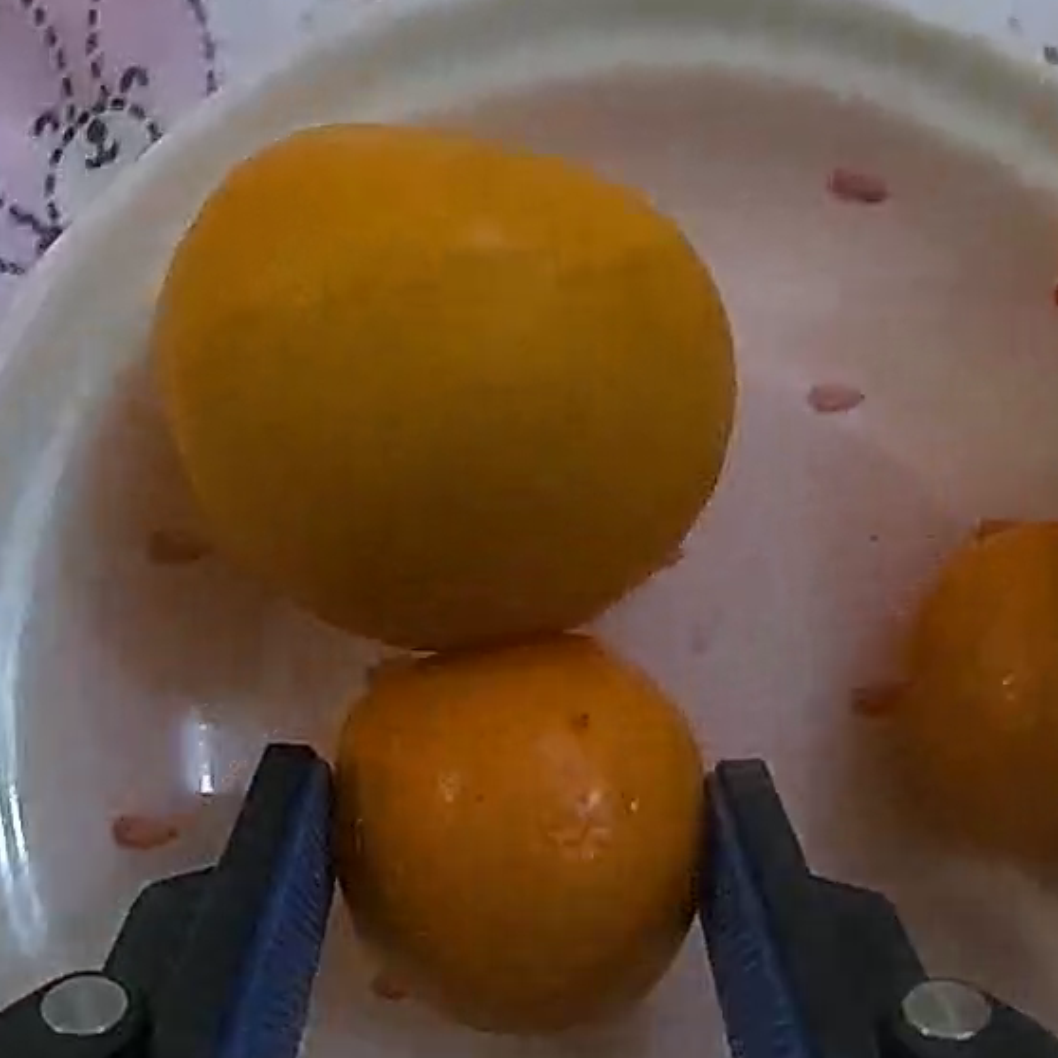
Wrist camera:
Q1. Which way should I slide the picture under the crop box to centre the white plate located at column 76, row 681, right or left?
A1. Right.

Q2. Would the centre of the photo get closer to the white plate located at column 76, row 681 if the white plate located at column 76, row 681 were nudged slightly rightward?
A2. Yes.

